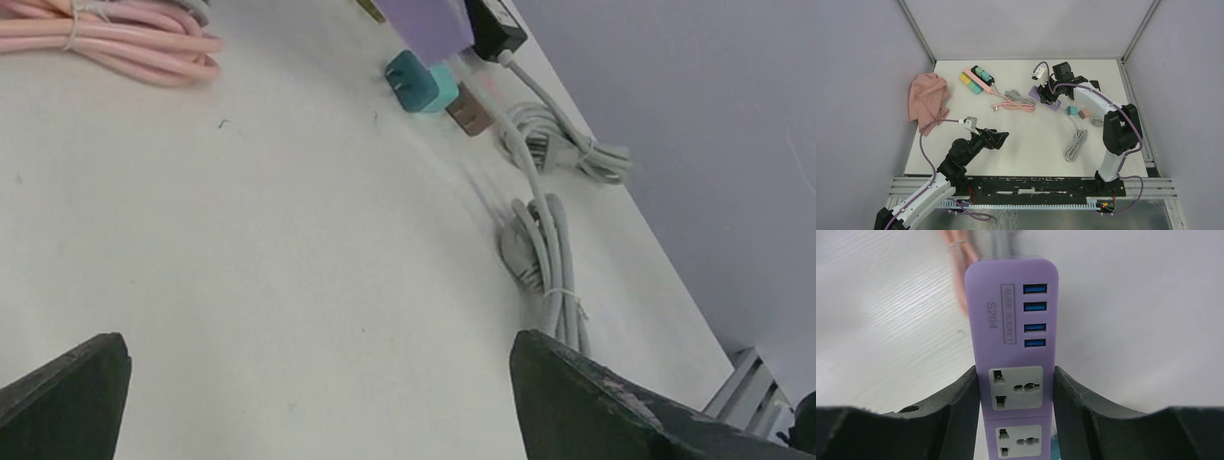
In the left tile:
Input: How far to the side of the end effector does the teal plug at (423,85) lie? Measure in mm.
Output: 73 millimetres to the right
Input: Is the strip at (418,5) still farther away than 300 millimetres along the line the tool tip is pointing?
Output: no
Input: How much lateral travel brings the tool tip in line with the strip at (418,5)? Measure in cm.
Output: 5.0 centimetres to the right
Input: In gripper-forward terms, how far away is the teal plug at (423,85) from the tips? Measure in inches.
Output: around 12.8 inches
